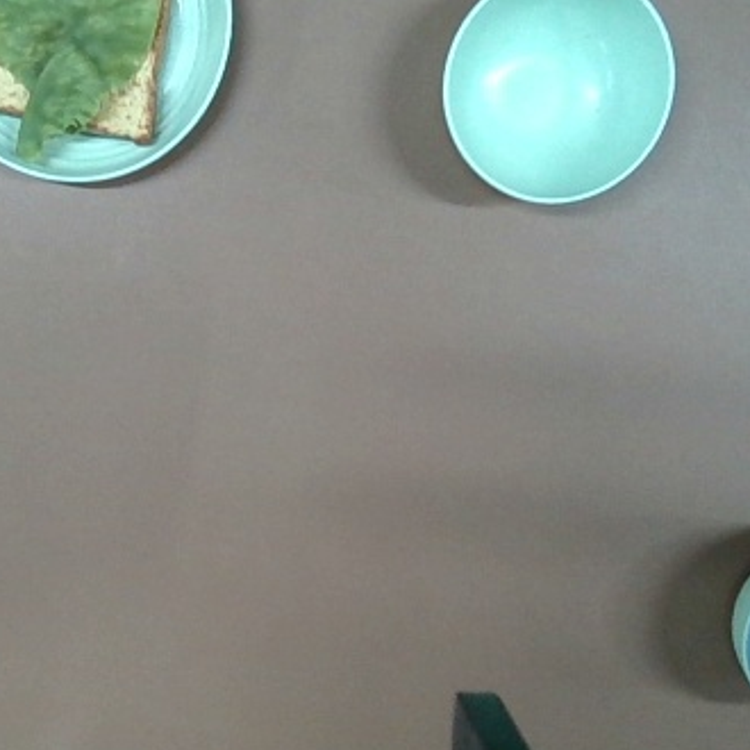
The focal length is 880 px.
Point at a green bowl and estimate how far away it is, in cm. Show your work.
Location: (557, 67)
Endpoints: (444, 84), (673, 84)
Size in pixels = 673 - 444 = 229 px
True size ≈ 13.4 cm
Distance = focal length × true size / size in pixels = 880 × 13.4 / 229 = 51.5 cm
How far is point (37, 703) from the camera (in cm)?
66.6
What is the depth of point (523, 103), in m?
0.56
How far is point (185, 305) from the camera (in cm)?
60.1
